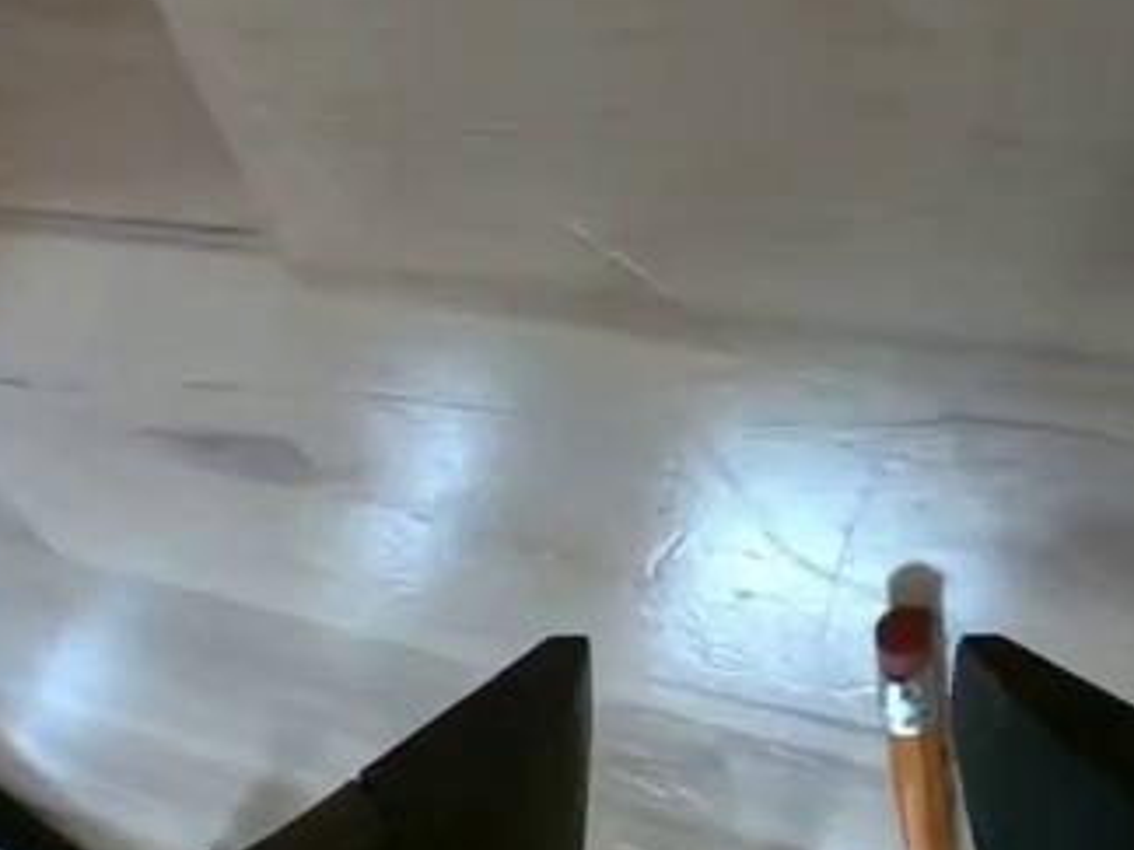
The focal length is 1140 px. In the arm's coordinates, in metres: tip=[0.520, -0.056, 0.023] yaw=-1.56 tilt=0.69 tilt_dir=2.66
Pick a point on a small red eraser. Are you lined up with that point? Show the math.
Small red eraser: pixel (908, 624)
Where the gripper would land if lowered straight down: (885, 457)
Gap right in the image ≈ 0.008 m
Gap up in the image ≈ -0.028 m
Image right, in the arm's axes = (cos(yaw), sin(yaw)) = (cos(-1.56), sin(-1.56)) = (0.011, -1.000)
Image up, in the arm's axes = (-sin(yaw), cos(yaw)) = (1.000, 0.011)
Move = gap right · image right + gap up · image up = 0.008 · (0.011, -1.000) + (-0.028) · (1.000, 0.011) = (-0.028, -0.008) m
Goal = tip + move = (0.520, -0.056) + (-0.028, -0.008) = (0.492, -0.064) m
Distance to move = √((-0.028)² + (-0.008)²) = 0.029 m
Lined up (within 0.02 m)? 0.029 ≥ 0.02, so no
